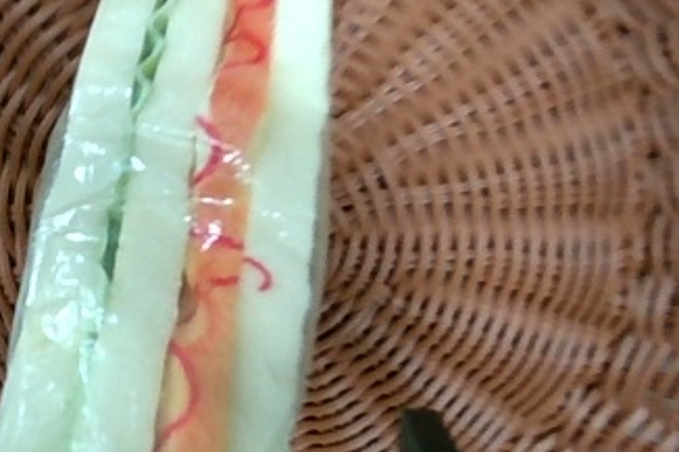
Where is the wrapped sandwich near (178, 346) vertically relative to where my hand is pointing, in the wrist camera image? up: 27 mm
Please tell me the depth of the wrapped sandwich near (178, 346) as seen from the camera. 135 mm
